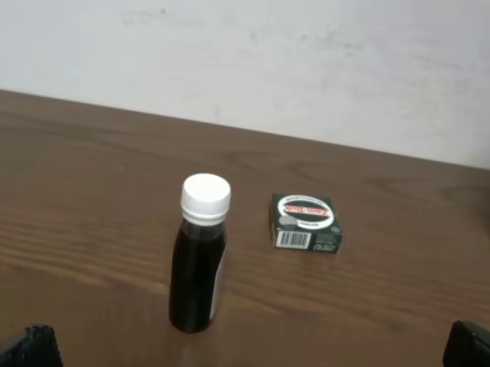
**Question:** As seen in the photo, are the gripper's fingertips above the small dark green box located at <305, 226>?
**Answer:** No.

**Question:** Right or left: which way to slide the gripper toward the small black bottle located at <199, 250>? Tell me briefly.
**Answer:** That's left.

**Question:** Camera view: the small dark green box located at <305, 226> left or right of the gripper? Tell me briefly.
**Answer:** My answer: right.

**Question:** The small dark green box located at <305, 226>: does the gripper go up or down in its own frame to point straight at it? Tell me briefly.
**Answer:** Shift down.

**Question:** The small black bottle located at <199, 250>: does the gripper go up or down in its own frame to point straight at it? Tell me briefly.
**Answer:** Move down.

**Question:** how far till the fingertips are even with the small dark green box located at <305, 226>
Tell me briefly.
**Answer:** About 26.0 centimeters.

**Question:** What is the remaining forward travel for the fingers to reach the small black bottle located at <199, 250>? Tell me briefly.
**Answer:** Around 14.7 centimeters to go.

